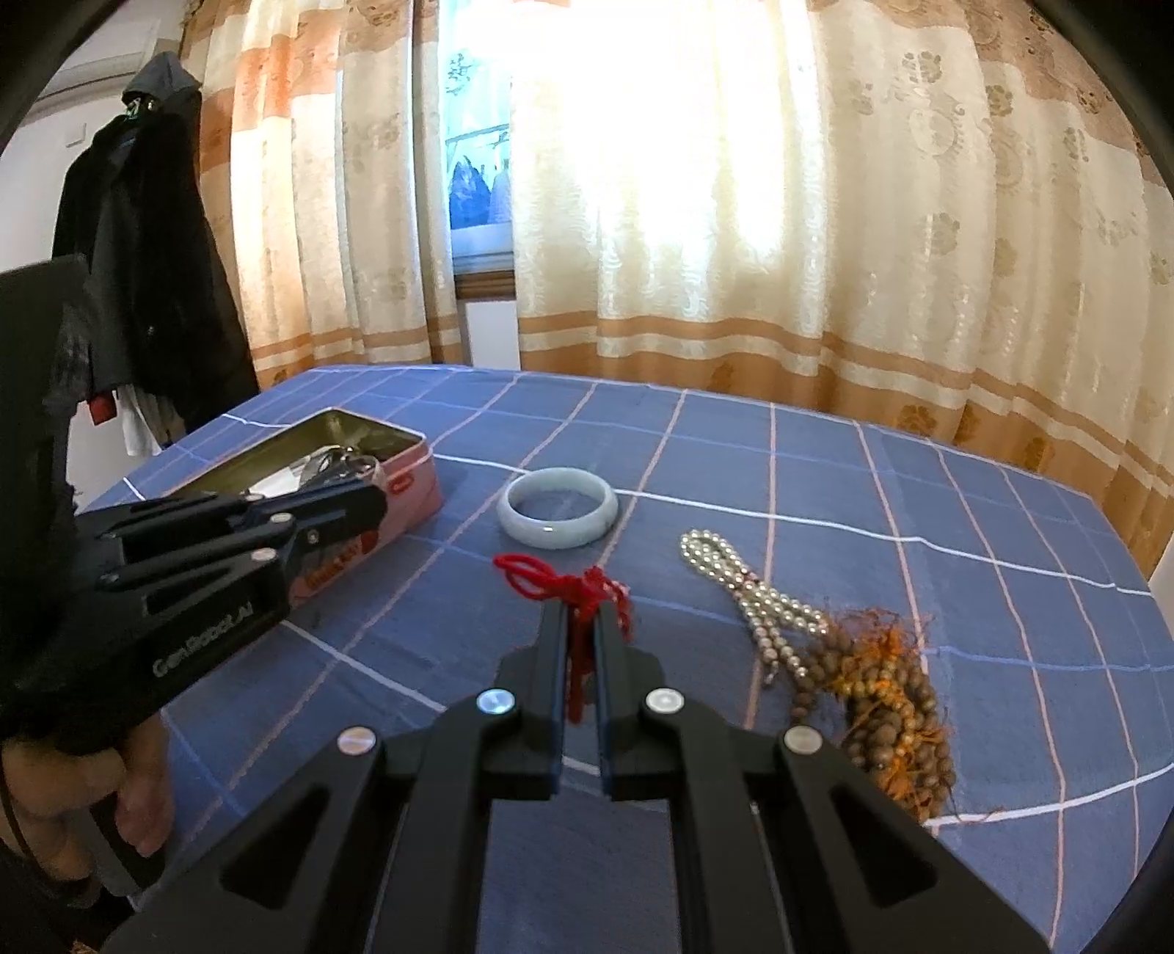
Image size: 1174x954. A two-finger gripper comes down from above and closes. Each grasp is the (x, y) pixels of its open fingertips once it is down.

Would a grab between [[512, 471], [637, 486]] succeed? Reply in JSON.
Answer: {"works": false, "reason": "slips"}

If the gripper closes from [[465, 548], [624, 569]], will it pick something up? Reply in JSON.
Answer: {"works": false, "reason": "misses"}

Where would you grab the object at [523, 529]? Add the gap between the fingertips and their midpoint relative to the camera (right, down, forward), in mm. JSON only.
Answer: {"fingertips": [[484, 514], [630, 504]], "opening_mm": 90, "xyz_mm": [-9, 5, 274]}

